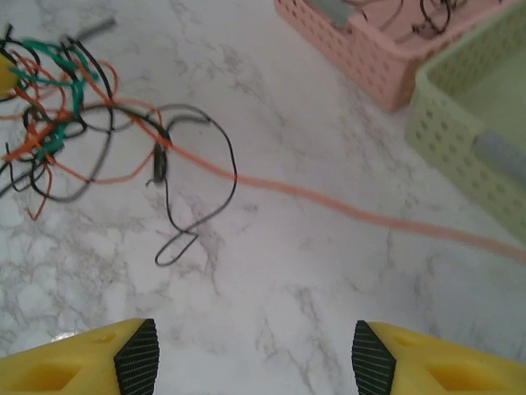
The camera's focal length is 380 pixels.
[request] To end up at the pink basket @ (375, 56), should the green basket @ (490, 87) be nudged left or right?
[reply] Left
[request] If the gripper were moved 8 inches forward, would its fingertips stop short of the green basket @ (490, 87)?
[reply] Yes
